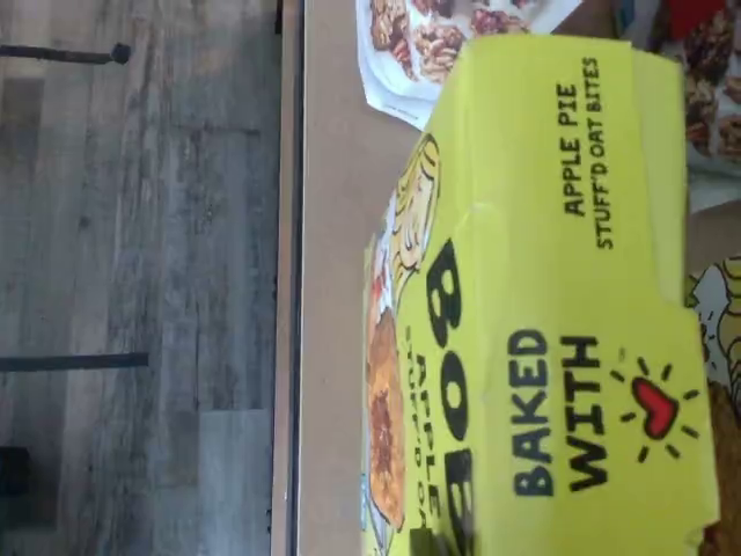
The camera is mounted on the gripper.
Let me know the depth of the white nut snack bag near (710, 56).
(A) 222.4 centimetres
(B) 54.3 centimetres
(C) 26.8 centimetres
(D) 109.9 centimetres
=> C
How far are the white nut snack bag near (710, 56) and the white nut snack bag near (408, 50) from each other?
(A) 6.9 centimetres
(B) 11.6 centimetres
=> B
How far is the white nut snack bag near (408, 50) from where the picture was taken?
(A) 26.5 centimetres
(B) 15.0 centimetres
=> A
